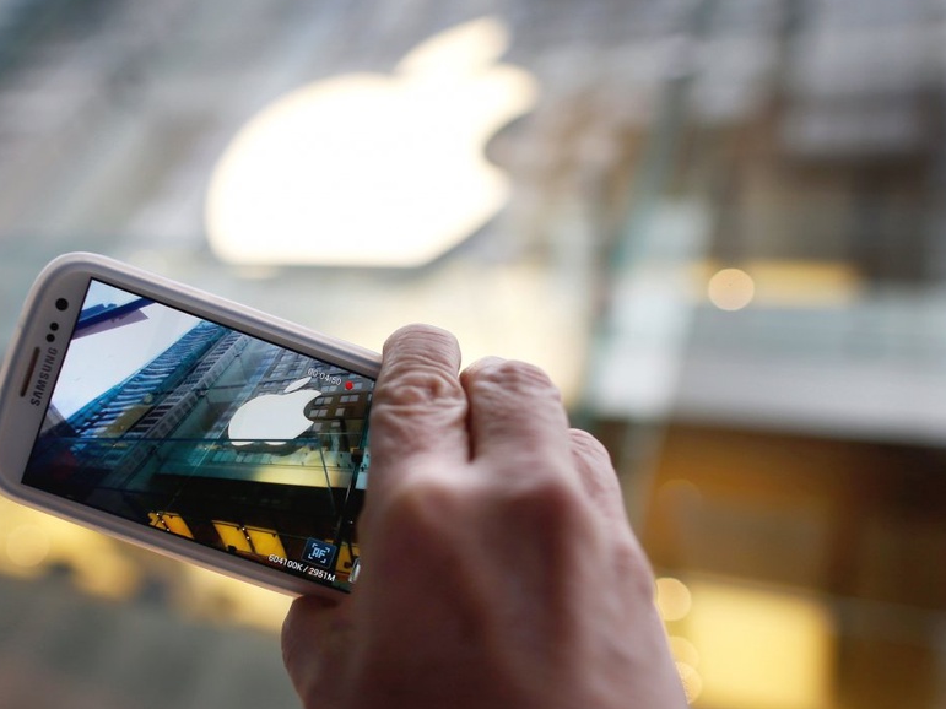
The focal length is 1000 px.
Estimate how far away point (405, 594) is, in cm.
19.9
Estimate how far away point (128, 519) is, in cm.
27.6
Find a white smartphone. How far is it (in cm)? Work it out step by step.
Pixel: (184, 427)
Opposite edges: (11, 346), (361, 504)
Size in the image = √((361 − 11)² + (504 − 346)²) = 384 px
Real size ≈ 10.8 cm
Distance = focal length × real size / size in the image = 1000 × 10.8 / 384 = 28.1 cm
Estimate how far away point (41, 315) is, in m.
0.281
